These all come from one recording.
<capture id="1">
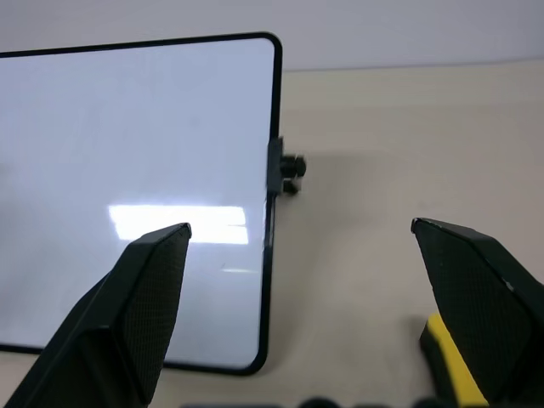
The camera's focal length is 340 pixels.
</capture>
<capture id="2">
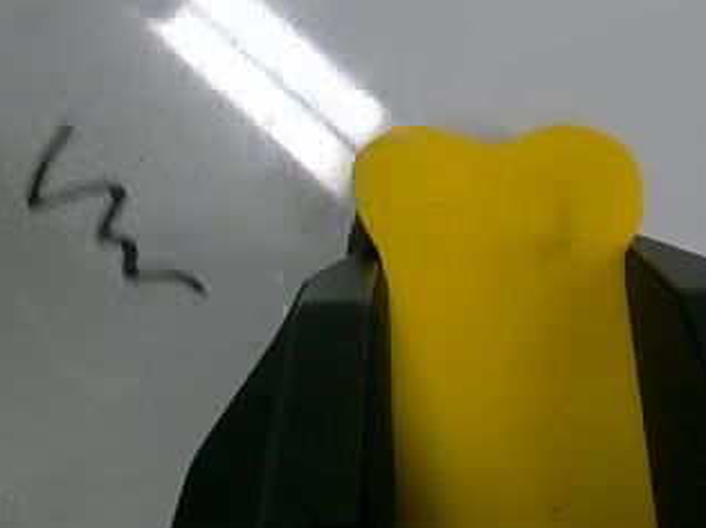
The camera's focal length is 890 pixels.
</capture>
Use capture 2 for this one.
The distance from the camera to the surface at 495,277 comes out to 96 millimetres.
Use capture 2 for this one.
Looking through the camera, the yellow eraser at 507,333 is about 94 millimetres away.
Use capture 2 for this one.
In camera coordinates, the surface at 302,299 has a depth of 87 millimetres.
